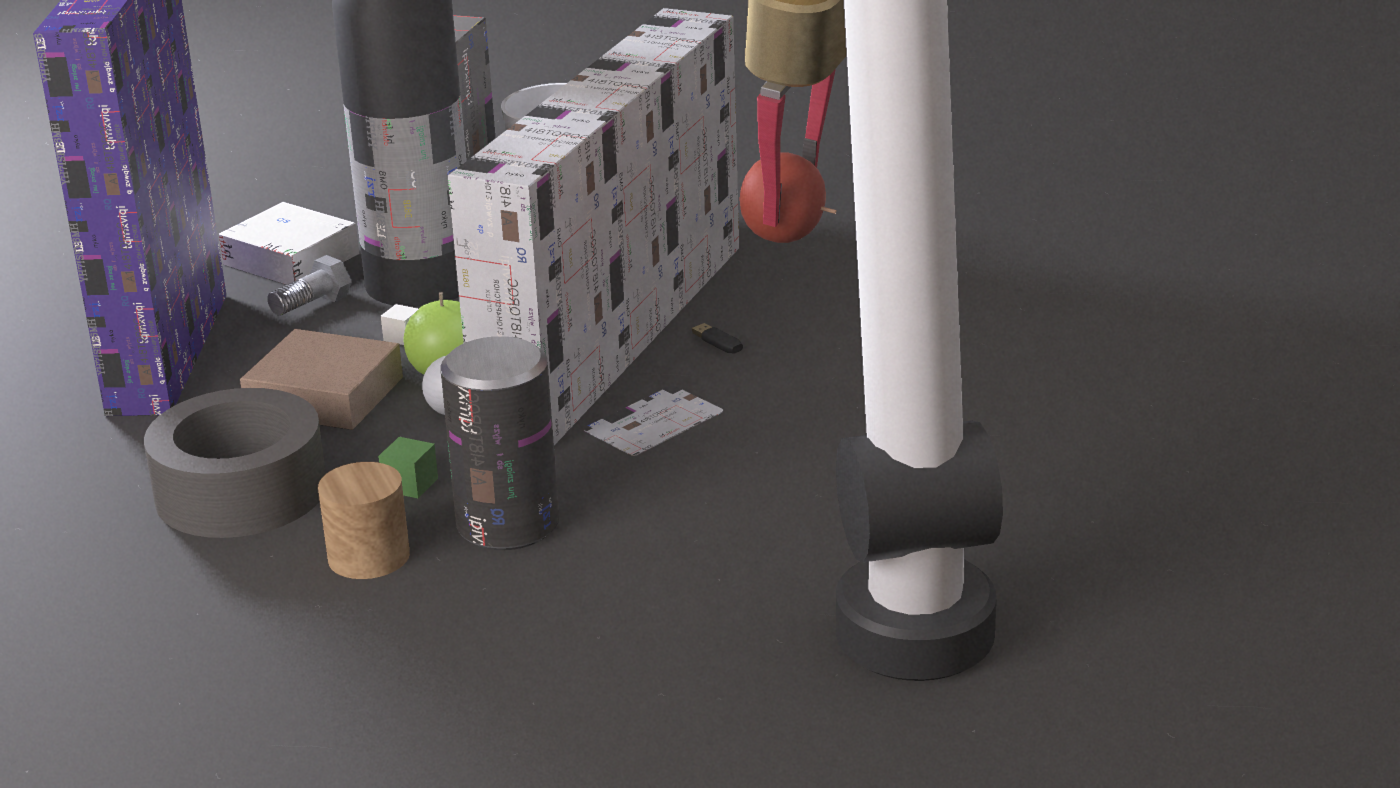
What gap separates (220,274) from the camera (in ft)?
5.559

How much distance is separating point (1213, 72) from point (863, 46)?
1023 mm

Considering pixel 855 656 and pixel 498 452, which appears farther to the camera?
pixel 498 452

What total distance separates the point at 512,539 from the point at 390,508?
0.265 feet

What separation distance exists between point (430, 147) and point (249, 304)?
0.200m

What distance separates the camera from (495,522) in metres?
1.364

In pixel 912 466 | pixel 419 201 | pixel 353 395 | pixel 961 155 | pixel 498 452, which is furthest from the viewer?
pixel 961 155

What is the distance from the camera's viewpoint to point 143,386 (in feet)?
5.039

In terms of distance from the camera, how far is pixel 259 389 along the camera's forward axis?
1475 mm

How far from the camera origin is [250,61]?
7.160 feet

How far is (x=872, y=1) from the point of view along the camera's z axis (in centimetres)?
112.6

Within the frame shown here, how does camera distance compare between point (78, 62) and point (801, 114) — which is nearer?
point (78, 62)

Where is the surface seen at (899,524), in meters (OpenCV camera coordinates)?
(0.109, 0.072, 1.199)

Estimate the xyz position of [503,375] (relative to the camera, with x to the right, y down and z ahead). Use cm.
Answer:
(-11.9, -1.1, 132.5)

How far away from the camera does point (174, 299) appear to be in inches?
61.45

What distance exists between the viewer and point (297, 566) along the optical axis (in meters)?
1.370

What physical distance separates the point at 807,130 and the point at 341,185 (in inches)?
22.89

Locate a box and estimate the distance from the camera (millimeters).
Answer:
(604, 206), 1503 millimeters
